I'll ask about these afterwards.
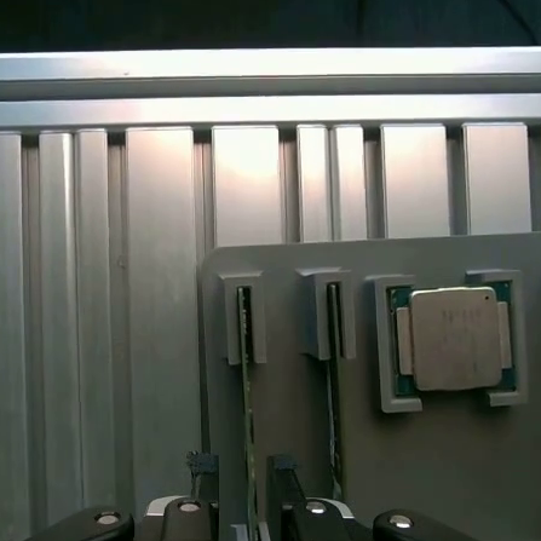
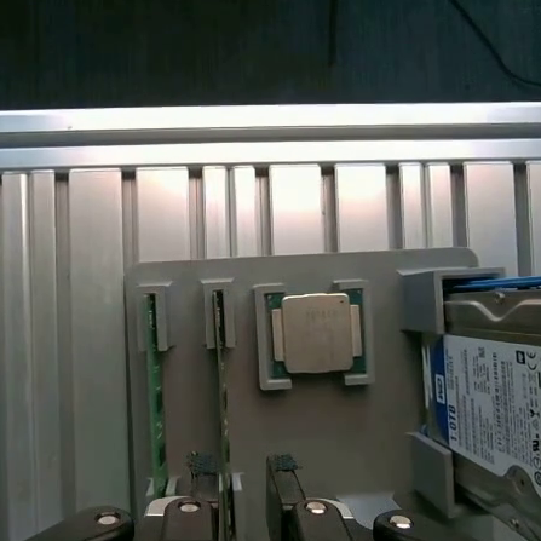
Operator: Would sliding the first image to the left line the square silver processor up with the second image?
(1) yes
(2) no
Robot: 1
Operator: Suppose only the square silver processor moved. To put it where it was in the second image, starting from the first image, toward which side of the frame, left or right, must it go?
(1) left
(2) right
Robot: 1
